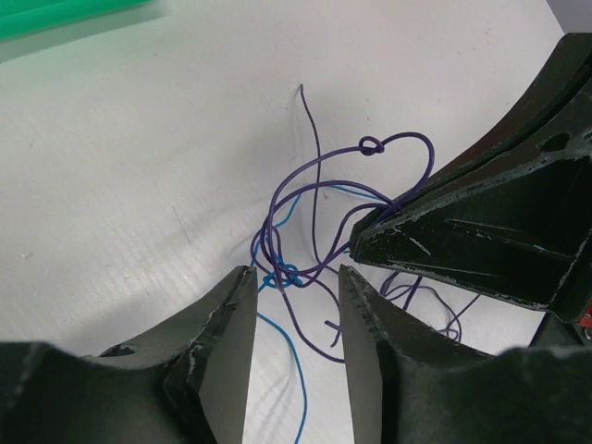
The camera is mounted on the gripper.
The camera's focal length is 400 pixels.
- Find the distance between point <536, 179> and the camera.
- 14.8 centimetres
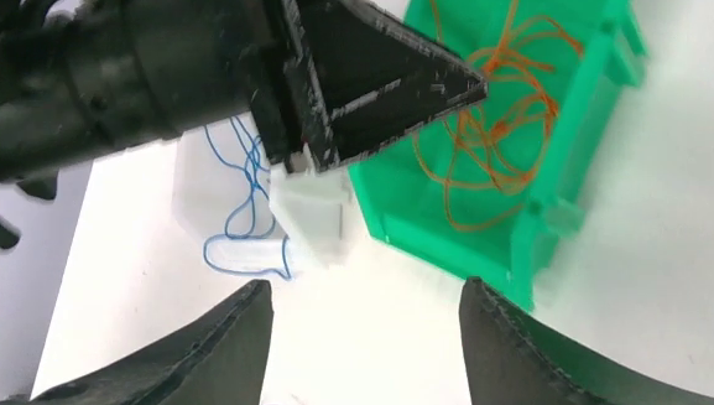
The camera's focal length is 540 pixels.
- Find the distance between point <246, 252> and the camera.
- 41.8 centimetres
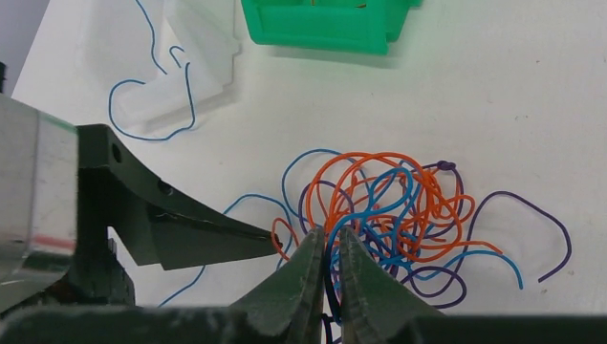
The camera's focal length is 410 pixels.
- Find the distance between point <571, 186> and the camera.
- 21.4 centimetres
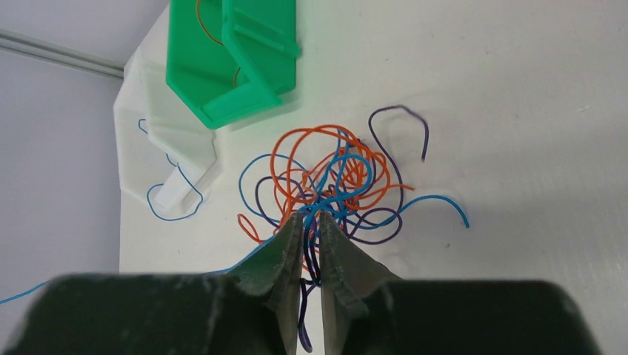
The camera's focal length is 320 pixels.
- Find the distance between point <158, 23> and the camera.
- 58.9 centimetres
